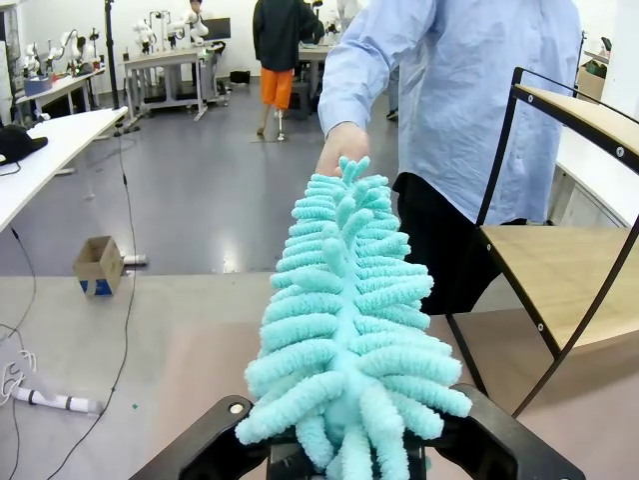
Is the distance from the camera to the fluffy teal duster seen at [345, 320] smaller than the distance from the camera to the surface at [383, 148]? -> Yes.
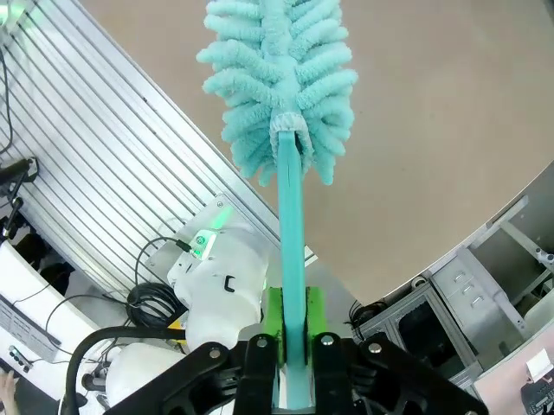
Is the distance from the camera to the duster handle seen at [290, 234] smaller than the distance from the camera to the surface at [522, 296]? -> Yes.
